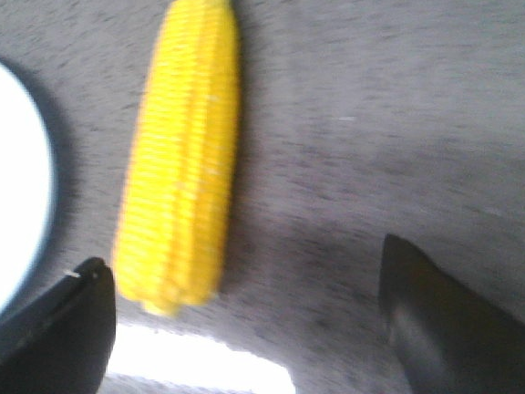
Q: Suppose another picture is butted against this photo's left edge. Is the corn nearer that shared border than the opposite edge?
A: yes
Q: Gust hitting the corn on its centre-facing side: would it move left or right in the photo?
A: left
